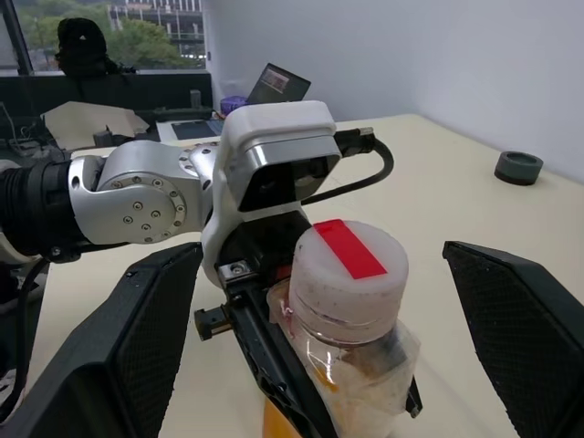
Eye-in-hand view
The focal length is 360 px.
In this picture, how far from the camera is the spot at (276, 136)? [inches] 5.4 in.
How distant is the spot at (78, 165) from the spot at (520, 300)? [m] 0.225 m.
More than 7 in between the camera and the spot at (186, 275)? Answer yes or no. No.
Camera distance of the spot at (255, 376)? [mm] 130 mm.
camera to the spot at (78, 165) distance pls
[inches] 8.3 in.
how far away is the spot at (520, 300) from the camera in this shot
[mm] 72 mm.
